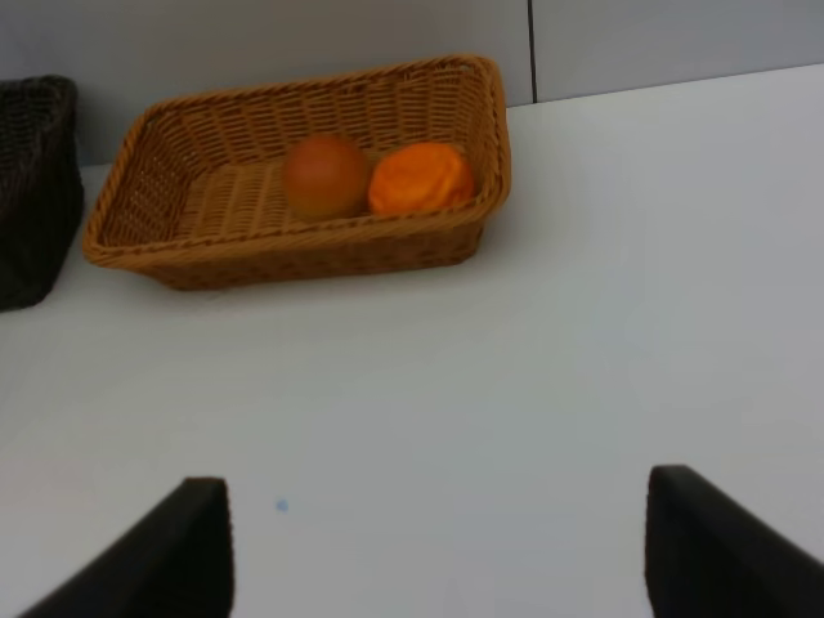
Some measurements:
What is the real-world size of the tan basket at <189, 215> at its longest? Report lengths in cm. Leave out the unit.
28.7
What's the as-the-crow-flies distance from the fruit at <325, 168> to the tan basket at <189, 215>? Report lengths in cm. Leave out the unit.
13.8
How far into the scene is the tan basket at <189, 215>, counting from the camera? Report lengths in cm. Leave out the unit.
62.4
